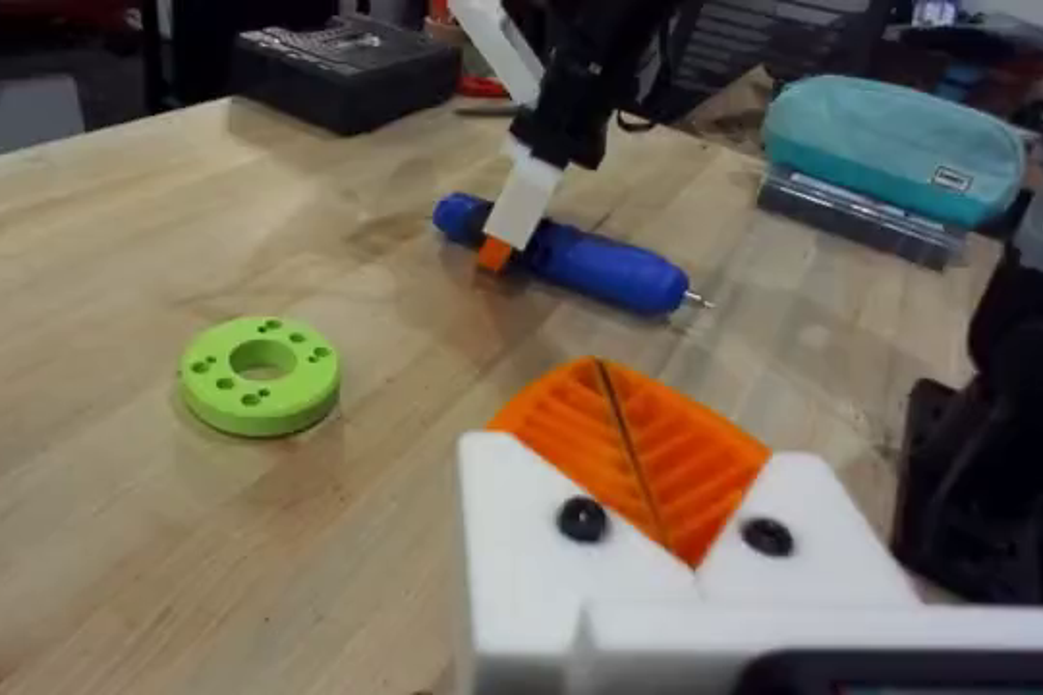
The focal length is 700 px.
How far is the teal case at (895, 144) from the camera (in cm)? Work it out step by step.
True size ≈ 11.4 cm
Opposite edges: (877, 197), (914, 91)
Size in pixels = sqrt((914 - 877)^2 + (197 - 91)^2) = 112 px
Distance from the camera = focal length * true size / size in pixels = 700 * 11.4 / 112 = 71.2 cm
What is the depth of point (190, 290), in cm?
47.6
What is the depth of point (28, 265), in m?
0.472
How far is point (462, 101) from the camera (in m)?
0.867
